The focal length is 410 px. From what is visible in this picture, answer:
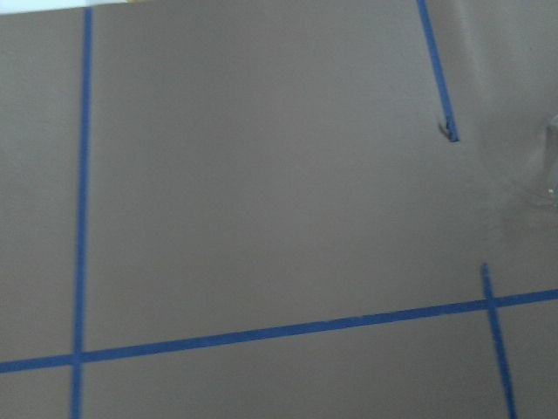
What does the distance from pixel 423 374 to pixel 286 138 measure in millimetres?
275

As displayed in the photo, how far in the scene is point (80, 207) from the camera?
0.42 metres

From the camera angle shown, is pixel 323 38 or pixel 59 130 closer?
pixel 59 130

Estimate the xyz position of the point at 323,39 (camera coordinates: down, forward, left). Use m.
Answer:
(-0.202, 0.476, -0.052)

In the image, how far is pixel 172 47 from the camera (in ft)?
1.53

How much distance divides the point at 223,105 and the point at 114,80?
0.412 ft

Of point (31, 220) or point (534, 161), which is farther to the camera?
point (534, 161)

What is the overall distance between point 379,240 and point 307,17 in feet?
0.91

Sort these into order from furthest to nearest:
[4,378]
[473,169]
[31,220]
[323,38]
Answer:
1. [323,38]
2. [473,169]
3. [31,220]
4. [4,378]

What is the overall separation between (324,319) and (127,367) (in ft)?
0.63

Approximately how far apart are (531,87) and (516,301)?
249 mm

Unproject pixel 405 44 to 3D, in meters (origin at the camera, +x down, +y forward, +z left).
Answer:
(-0.198, 0.478, -0.149)

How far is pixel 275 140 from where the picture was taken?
44.2cm

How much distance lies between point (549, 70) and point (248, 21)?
0.36 metres

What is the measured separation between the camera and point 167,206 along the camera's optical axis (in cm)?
41.9

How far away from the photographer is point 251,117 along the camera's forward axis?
0.45 m

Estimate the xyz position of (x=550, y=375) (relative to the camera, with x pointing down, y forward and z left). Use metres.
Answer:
(0.158, 0.390, -0.262)

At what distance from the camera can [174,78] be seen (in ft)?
1.50

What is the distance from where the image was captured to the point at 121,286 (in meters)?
0.40

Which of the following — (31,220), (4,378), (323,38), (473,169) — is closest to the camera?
(4,378)

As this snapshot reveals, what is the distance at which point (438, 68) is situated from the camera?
0.47 meters

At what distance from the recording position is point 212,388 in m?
0.38

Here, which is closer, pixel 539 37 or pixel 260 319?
pixel 260 319
